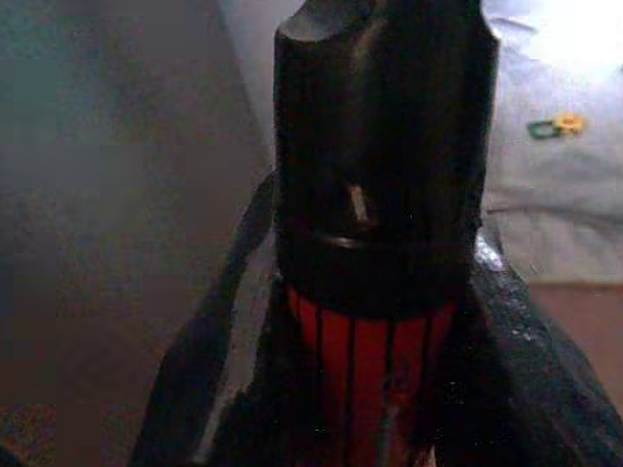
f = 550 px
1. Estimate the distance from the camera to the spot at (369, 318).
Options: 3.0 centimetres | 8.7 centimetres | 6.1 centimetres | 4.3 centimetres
6.1 centimetres
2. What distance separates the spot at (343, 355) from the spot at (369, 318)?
0.7 centimetres
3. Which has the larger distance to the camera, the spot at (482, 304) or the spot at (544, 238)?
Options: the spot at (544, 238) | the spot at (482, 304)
the spot at (544, 238)
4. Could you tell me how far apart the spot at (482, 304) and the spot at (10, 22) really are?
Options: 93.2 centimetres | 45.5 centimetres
45.5 centimetres
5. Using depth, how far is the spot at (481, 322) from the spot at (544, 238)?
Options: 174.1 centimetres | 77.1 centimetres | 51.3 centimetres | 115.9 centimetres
115.9 centimetres
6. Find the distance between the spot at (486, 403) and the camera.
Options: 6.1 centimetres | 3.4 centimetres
6.1 centimetres
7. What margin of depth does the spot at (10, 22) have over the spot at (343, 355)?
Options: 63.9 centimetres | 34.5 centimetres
34.5 centimetres
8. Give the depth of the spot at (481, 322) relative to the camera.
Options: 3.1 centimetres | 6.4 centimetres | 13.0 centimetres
6.4 centimetres
